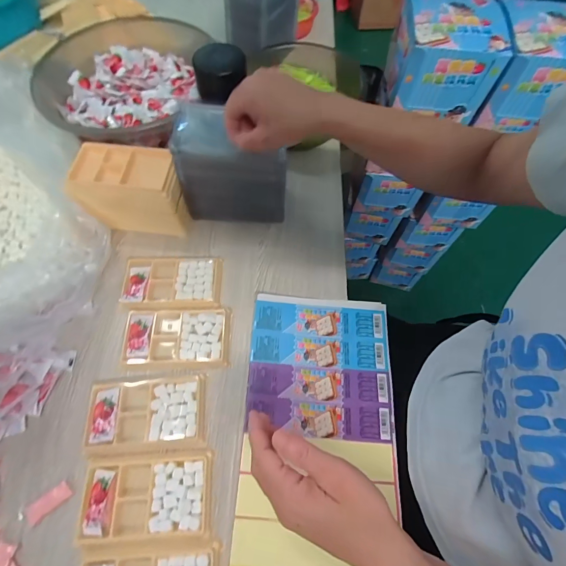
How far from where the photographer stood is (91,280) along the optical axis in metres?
0.43

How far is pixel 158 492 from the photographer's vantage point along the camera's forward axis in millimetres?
346

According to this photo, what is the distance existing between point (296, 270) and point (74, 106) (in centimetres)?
47.3

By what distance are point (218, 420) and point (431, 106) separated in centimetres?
59.7

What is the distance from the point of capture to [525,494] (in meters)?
0.23

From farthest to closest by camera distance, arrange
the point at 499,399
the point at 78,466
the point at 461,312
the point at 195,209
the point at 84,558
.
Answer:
the point at 461,312, the point at 195,209, the point at 78,466, the point at 84,558, the point at 499,399

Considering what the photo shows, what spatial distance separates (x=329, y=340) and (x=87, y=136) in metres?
0.45

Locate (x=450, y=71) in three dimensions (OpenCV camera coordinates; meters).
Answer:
(0.265, -0.335, 0.520)

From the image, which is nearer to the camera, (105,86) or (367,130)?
(367,130)

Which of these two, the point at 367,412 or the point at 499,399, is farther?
the point at 367,412

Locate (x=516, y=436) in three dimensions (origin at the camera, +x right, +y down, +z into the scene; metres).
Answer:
(0.165, 0.108, 0.232)

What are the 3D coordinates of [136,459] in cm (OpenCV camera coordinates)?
(-16.0, 19.3, 36.1)

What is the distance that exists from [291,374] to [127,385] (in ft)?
0.65

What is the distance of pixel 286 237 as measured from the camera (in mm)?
503

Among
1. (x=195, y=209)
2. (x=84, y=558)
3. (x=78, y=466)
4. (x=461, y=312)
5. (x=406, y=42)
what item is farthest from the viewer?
(x=461, y=312)

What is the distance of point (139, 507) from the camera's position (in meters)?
0.34

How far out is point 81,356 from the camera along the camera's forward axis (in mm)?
417

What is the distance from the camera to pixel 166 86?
59.9 cm

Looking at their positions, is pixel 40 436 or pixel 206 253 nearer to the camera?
pixel 40 436

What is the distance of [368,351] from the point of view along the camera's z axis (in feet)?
1.39

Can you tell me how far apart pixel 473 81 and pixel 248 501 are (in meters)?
0.68

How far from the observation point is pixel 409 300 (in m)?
1.22

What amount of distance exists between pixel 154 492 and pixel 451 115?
2.355 feet
